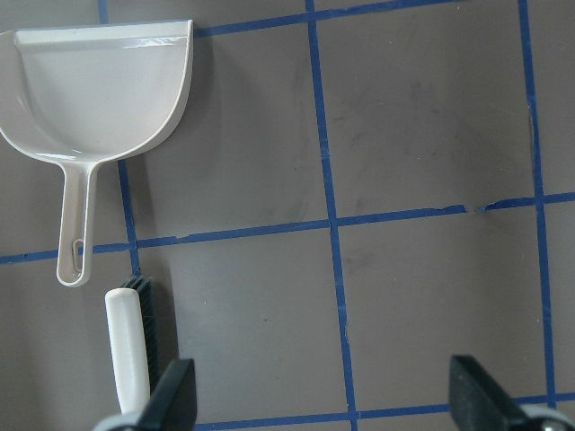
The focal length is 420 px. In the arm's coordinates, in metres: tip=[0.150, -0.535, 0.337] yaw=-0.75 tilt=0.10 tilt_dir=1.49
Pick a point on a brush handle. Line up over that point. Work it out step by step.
Brush handle: at (122, 301)
Where the gripper would land: (318, 260)
Gap right in the picture ≈ -0.216 m
Gap up in the picture ≈ -0.037 m
Picture right, in the arm's axes = (cos(yaw), sin(yaw)) = (cos(-0.75), sin(-0.75)) = (0.732, -0.682)
Picture up, in the arm's axes = (-sin(yaw), cos(yaw)) = (0.682, 0.732)
Move = gap right × picture right + gap up × picture up = -0.216 × (0.732, -0.682) + (-0.037) × (0.682, 0.732) = (-0.183, 0.120) m
Target = tip + move = (0.150, -0.535) + (-0.183, 0.120) = (-0.033, -0.415) m
Distance to move = √((-0.183)² + 0.120²) = 0.219 m
Lined up already (within 0.02 m)? 0.219 ≥ 0.02, so no
